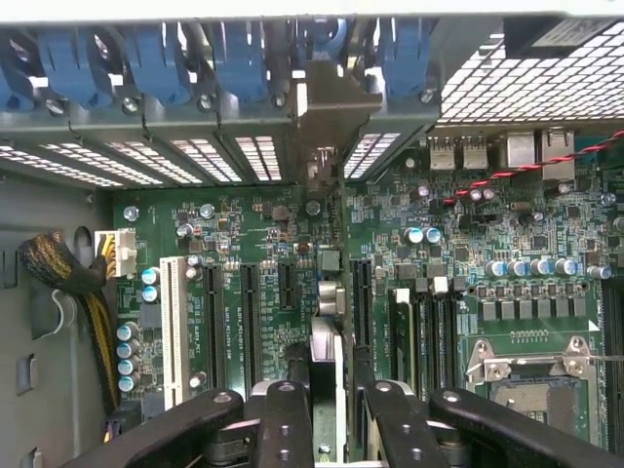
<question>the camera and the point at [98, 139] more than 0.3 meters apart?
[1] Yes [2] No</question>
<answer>[2]</answer>
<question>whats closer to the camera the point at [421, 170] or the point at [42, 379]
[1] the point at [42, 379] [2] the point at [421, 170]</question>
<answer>[1]</answer>
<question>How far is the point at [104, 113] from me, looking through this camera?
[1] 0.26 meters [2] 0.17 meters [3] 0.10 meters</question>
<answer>[3]</answer>
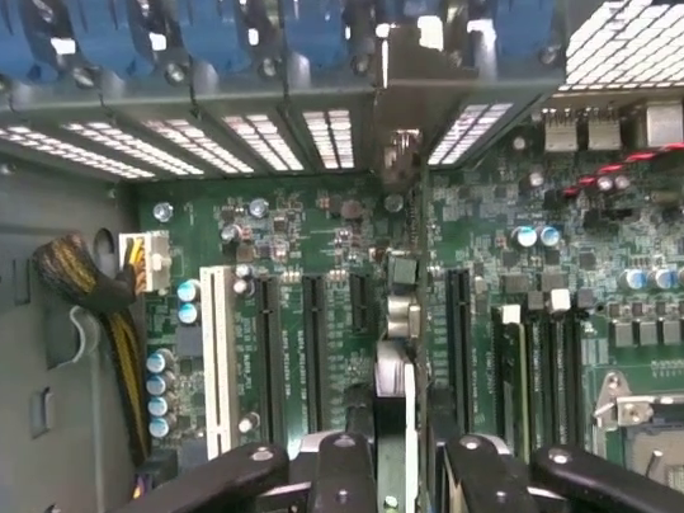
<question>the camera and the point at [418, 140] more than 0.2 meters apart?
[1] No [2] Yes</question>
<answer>[1]</answer>
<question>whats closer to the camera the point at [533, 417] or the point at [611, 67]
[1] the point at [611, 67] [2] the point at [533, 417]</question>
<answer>[1]</answer>
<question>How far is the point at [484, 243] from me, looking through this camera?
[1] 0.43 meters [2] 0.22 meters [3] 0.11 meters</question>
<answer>[2]</answer>
